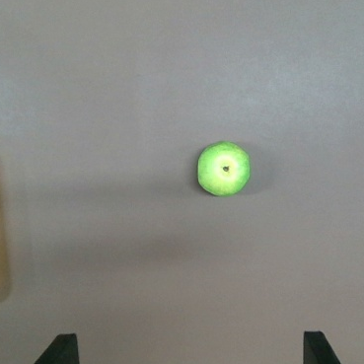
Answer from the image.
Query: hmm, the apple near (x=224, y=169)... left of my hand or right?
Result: right
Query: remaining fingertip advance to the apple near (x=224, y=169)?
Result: 37.0 cm
